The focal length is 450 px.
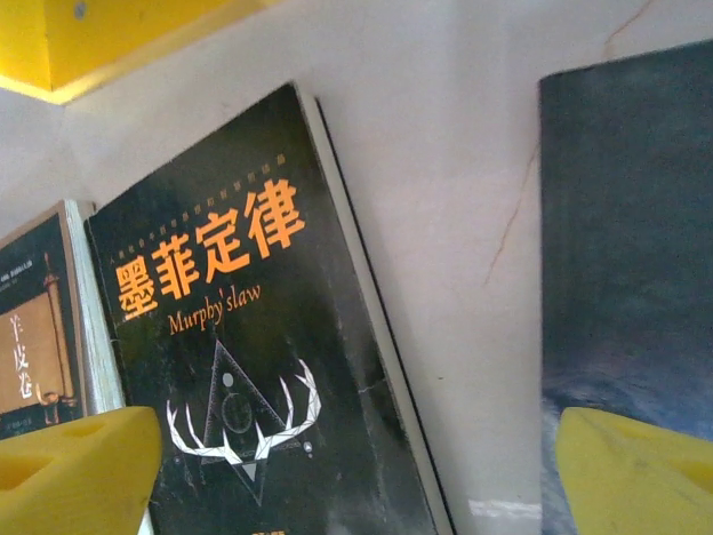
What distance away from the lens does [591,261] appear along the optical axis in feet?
0.427

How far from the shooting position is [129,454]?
0.081m

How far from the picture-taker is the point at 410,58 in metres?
0.166

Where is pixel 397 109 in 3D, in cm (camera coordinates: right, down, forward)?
(1.5, -5.9, 16.8)

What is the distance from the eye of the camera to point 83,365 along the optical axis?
8.93 inches

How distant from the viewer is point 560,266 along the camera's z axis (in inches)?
5.28

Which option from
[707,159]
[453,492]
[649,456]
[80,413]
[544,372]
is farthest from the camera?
[80,413]

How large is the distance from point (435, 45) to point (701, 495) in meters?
0.151

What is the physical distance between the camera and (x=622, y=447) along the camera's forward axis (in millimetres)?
72

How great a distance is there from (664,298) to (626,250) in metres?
0.017

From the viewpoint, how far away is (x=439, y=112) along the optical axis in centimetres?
16.1

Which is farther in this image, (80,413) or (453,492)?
(80,413)

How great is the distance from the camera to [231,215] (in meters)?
0.186

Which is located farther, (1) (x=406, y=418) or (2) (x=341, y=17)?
(2) (x=341, y=17)

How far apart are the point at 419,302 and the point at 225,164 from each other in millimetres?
98

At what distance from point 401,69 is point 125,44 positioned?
0.487ft

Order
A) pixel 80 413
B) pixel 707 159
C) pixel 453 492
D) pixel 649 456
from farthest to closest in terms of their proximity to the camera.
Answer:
pixel 80 413 > pixel 453 492 > pixel 707 159 > pixel 649 456

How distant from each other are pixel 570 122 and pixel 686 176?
3.3cm

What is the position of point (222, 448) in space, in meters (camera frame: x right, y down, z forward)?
(-0.057, 0.078, 0.190)

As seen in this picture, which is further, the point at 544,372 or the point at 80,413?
the point at 80,413

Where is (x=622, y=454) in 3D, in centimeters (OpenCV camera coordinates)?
(4.3, 3.0, 7.2)

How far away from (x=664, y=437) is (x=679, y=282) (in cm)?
6.3

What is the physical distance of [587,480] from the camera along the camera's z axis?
8.1 centimetres
